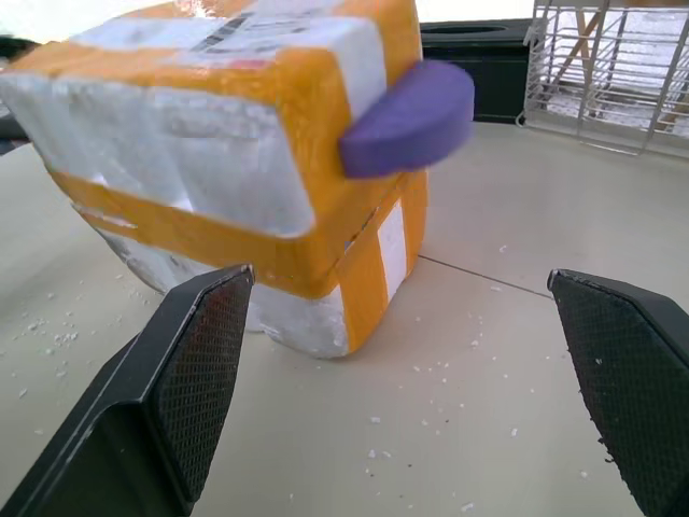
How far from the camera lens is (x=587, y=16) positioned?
421 millimetres

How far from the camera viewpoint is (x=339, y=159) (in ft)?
0.658

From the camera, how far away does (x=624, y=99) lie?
45.6cm

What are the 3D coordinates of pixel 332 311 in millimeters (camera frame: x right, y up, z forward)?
(-5, -32, 252)

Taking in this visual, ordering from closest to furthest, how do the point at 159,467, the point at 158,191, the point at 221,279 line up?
1. the point at 159,467
2. the point at 221,279
3. the point at 158,191

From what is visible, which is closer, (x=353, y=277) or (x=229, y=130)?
(x=229, y=130)

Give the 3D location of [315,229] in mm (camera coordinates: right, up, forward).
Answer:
(-11, 13, 203)

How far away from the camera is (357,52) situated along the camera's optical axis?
0.192m

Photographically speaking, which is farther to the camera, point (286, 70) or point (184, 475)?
point (286, 70)

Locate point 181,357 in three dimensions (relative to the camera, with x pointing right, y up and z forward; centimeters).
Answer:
(-2.4, -1.5, 6.4)

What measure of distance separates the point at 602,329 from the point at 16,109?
315 mm

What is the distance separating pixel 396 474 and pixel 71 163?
272mm

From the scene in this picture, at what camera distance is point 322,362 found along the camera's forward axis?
30.9cm

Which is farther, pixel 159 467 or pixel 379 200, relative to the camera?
pixel 379 200

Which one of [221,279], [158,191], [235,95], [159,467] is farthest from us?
[158,191]

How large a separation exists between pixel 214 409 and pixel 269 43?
167mm

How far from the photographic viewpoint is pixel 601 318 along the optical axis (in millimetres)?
81

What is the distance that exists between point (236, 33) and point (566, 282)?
193 millimetres

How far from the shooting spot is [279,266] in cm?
22.6

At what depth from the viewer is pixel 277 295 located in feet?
0.830

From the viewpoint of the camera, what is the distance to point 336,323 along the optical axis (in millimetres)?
262

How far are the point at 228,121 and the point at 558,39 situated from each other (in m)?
0.441

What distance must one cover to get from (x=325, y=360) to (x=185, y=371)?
25.2 cm
